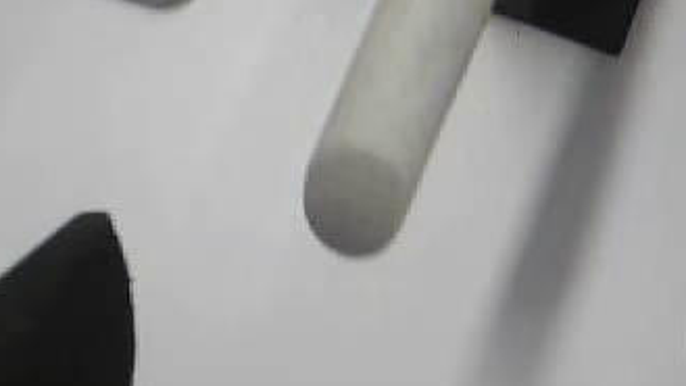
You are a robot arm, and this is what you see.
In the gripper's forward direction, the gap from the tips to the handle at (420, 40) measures fifty-two millimetres.
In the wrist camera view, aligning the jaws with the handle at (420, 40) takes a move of one millimetre to the right and eleven millimetres up.
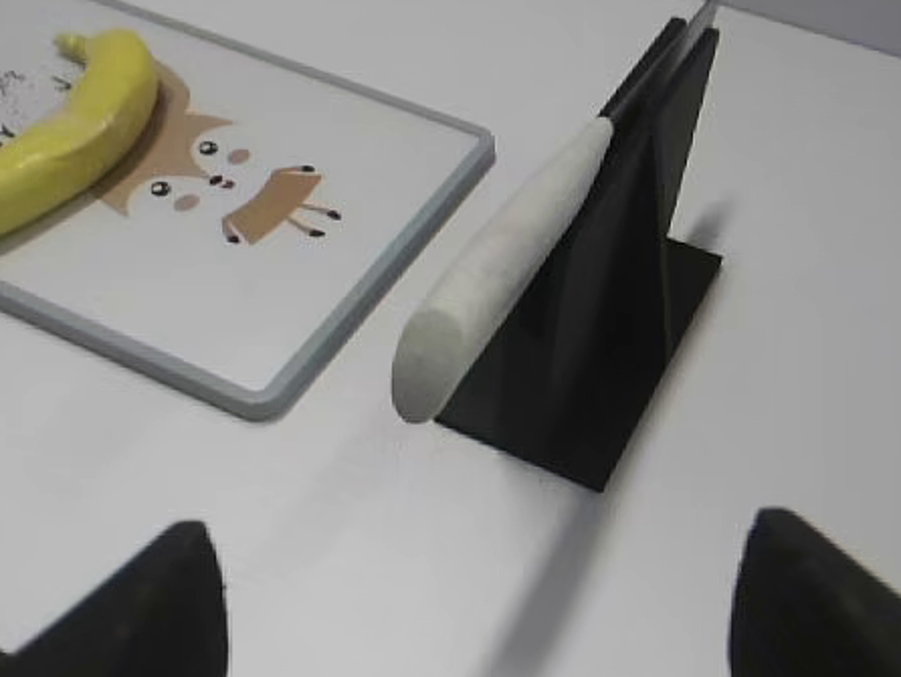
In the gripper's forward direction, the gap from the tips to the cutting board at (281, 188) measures three hundred eighty-nine millimetres.
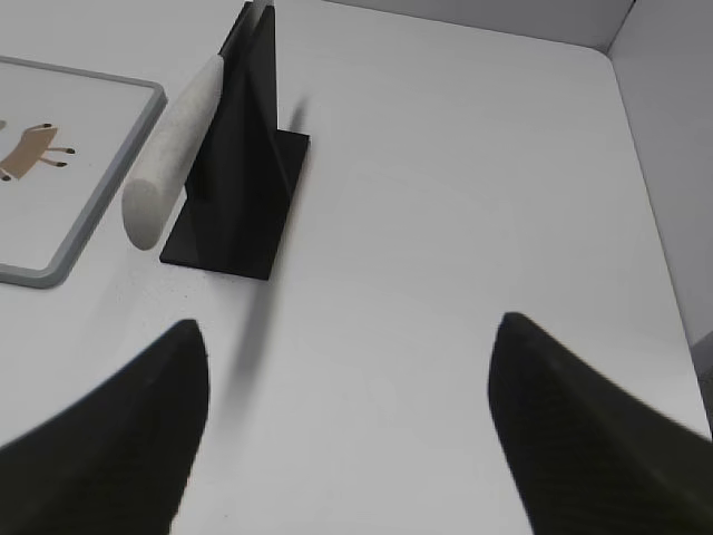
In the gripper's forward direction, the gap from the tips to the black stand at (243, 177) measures two hundred sixty-five millimetres.
